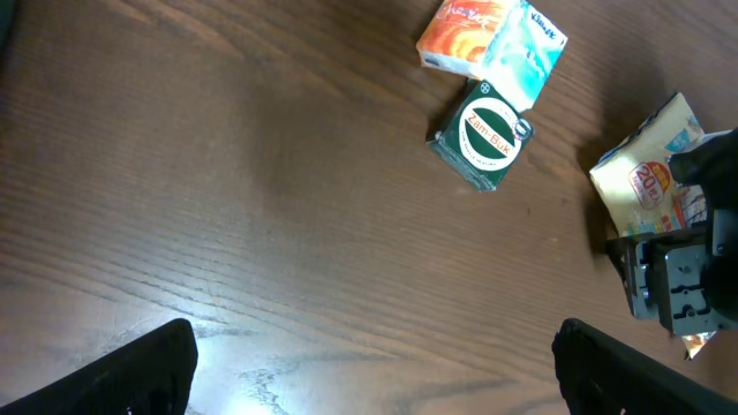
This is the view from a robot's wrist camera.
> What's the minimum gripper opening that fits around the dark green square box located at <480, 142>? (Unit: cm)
6.0 cm
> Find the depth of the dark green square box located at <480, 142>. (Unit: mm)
284 mm
